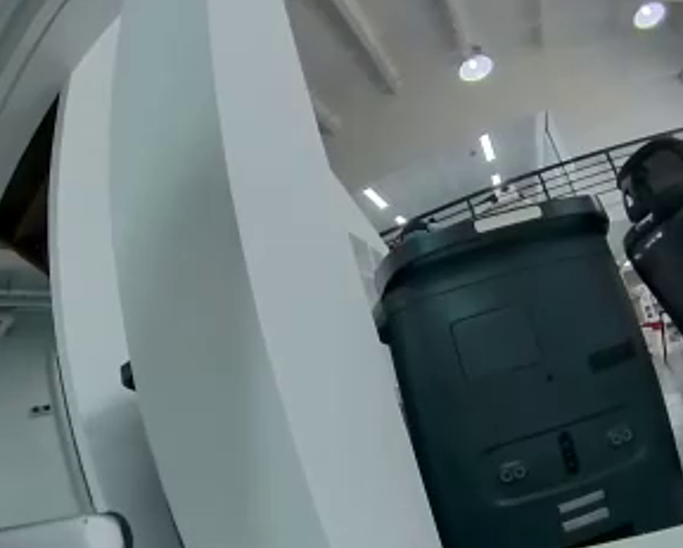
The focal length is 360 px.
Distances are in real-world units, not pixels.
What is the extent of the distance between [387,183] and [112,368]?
588.9 centimetres

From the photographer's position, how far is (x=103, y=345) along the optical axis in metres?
1.030

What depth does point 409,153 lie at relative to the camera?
5996 millimetres

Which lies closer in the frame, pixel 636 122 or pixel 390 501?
pixel 390 501

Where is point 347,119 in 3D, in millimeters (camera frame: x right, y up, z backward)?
(48, 2601, -6137)

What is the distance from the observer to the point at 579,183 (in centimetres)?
491.8

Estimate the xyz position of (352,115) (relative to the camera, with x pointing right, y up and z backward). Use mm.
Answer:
(122, 2668, -6089)

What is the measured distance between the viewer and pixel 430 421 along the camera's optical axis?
63.2 cm

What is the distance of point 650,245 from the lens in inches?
29.16

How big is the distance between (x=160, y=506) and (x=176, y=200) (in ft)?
3.248

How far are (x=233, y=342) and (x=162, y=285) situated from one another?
116mm

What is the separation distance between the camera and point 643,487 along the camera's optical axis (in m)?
0.451

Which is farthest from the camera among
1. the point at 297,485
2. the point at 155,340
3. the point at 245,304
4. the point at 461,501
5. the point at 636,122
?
the point at 636,122

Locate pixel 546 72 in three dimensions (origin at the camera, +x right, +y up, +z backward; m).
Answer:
(3.090, 3.460, -5.134)

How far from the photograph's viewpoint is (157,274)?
367mm

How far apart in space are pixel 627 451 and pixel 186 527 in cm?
74.6

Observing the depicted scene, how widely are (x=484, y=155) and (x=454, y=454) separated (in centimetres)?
615.6

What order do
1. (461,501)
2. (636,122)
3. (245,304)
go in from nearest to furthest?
(245,304) < (461,501) < (636,122)

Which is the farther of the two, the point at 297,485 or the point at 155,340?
the point at 155,340

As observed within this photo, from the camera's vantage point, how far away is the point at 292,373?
300 millimetres

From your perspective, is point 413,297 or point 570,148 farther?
point 570,148

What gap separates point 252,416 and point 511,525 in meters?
0.560

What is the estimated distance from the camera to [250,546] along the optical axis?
271 millimetres
